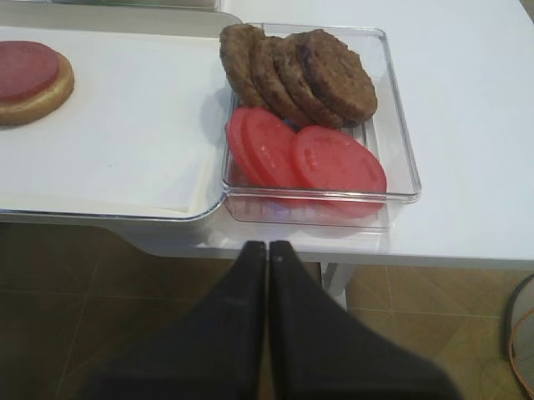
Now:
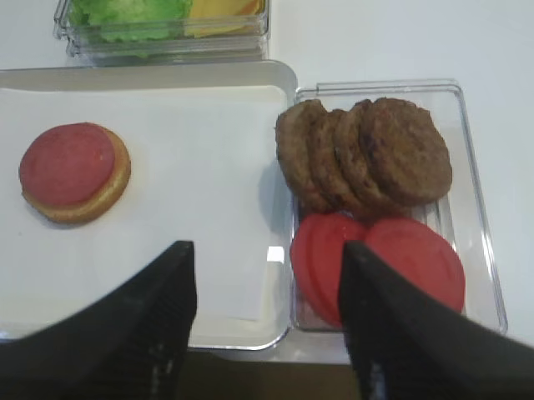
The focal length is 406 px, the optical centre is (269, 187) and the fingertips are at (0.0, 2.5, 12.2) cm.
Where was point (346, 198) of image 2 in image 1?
[282, 96]
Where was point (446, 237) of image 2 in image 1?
[371, 151]
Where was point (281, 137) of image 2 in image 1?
[225, 37]
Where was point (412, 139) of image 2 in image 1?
[343, 67]
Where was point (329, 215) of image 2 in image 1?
[265, 111]
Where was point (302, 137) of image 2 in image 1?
[245, 46]
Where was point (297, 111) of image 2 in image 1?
[242, 26]
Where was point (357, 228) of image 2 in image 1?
[290, 131]
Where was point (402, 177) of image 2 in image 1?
[332, 82]
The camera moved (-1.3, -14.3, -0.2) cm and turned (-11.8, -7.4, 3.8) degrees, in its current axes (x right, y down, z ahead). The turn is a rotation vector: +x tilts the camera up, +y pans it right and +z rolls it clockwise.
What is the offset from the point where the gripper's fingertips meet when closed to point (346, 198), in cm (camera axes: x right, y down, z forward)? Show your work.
Match in image 1: (282, 96)
Lens distortion: small
Without the rotation = (282, 96) rotated by (11.8, 7.4, -3.8) degrees = (328, -2)
Disparity in y = -2 − 198 = -200 px
Pixels from centre = -2 − 187 = -189 px
Depth = (focal length × move down − pixels from centre × move ahead) ÷ disparity = (406 × (-14.3) − (-189) × (-0.2)) ÷ (-200) = (-5805.8 − 37.8) ÷ (-200) = -5843.6 ÷ (-200) = 29.2 cm
Right of the camera = (x − centre x) × depth ÷ focal length = (346 − 269) × 29.2 ÷ 406 = 5.5 cm
Down from the camera = (y − centre y) × depth ÷ focal length = (198 − 187) × 29.2 ÷ 406 = 0.8 cm
Offset = (right, down, depth) − fingertips = (5.5, 0.8, 29.2) − (0.0, 2.5, 12.2) = (5.5, -1.7, 17.0) cm
Between the fingers? no
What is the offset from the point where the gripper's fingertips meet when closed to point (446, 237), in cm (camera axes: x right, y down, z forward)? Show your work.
Match in image 1: (371, 151)
Lens distortion: small
Without the rotation = (371, 151) rotated by (11.8, 7.4, -3.8) degrees = (429, 51)
Disparity in y = 51 − 237 = -186 px
Pixels from centre = 51 − 187 = -136 px
Depth = (focal length × move down − pixels from centre × move ahead) ÷ disparity = (406 × (-14.3) − (-136) × (-0.2)) ÷ (-186) = (-5805.8 − 27.2) ÷ (-186) = -5833 ÷ (-186) = 31.4 cm
Right of the camera = (x − centre x) × depth ÷ focal length = (446 − 269) × 31.4 ÷ 406 = 13.7 cm
Down from the camera = (y − centre y) × depth ÷ focal length = (237 − 187) × 31.4 ÷ 406 = 3.9 cm
Offset = (right, down, depth) − fingertips = (13.7, 3.9, 31.4) − (0.0, 2.5, 12.2) = (13.7, 1.4, 19.2) cm
Between the fingers? no
